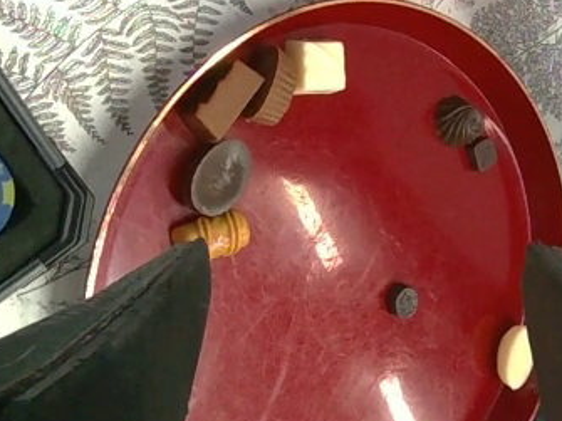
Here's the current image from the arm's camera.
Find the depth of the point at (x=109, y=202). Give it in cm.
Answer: 29.3 centimeters
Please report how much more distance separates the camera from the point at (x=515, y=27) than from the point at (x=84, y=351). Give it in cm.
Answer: 34.4 centimeters
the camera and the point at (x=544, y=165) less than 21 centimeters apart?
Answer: no
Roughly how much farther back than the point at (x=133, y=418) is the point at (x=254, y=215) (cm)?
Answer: 24.6 centimeters
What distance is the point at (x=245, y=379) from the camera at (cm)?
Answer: 36.0 centimeters
